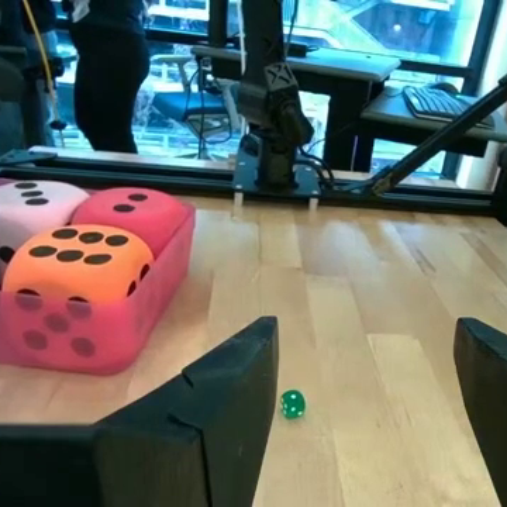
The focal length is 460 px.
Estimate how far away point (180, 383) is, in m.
0.070
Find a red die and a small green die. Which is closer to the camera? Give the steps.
Red die: at (140, 210), depth ≈ 39.5 cm
Small green die: at (293, 399), depth ≈ 32.7 cm
Depths: 32.7 < 39.5
Closer to the camera: small green die
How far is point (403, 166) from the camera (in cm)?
69.6
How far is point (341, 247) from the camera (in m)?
0.578
